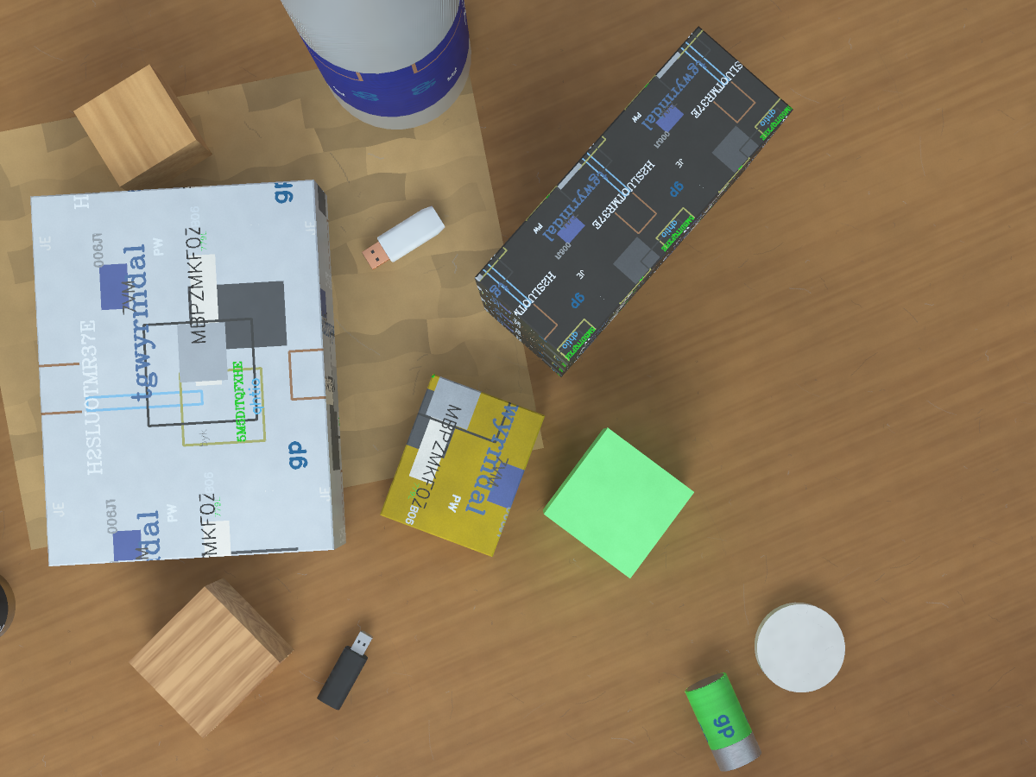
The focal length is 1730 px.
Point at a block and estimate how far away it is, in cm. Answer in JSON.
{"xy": [142, 131], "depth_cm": 96.9}
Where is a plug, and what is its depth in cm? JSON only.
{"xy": [345, 672], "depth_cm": 99.6}
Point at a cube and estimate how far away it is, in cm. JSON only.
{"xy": [211, 656], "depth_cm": 95.1}
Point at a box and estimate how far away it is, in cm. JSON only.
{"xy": [187, 373], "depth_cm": 95.1}
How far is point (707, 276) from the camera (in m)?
1.015
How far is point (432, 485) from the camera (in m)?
0.984
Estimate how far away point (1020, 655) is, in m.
1.008
